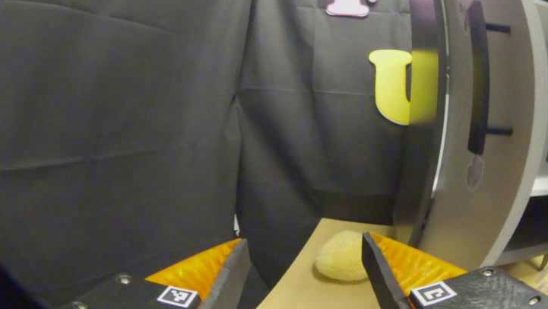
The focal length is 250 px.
What depth would a depth sensor at the camera report for the pale yellow fluffy round coaster at x=337, y=256, in centimeters? Round it.
The range from the camera to the pale yellow fluffy round coaster at x=337, y=256 is 58cm.
Can you measure the point at x=258, y=53 to the pale yellow fluffy round coaster at x=337, y=256, in centimeters? Round it.
A straight line from the point at x=258, y=53 to the pale yellow fluffy round coaster at x=337, y=256 would be 87cm long.
Give the depth of the point at x=205, y=5 relative to the camera. Answer in centimeters. Round it.
The distance from the camera to the point at x=205, y=5 is 70cm.
How far do you reckon the point at x=345, y=28 is from the point at x=112, y=146, in centimeters? Round it.
Taking depth into account, the point at x=345, y=28 and the point at x=112, y=146 are 93cm apart.
I want to know how far the point at x=398, y=140 is from the camera. Answer in centimeters. Round it.
Looking through the camera, the point at x=398, y=140 is about 80cm away.
